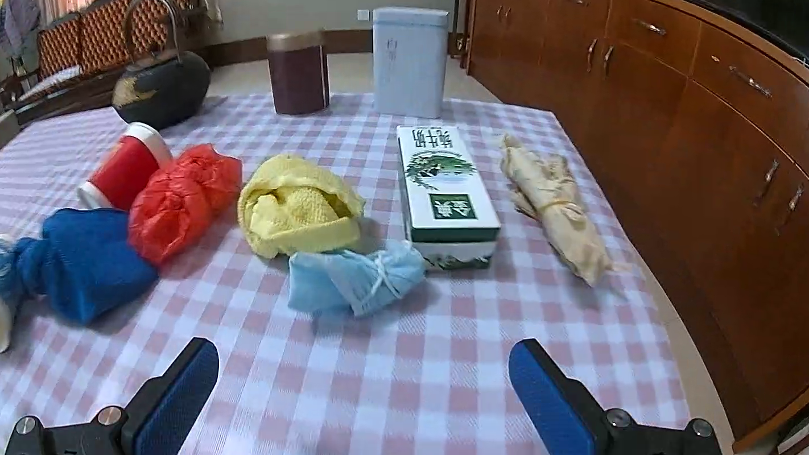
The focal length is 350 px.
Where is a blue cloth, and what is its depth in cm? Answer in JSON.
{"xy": [338, 280], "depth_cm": 16.8}
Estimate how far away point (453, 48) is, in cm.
221.1
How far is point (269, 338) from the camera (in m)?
0.181
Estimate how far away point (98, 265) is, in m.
0.180
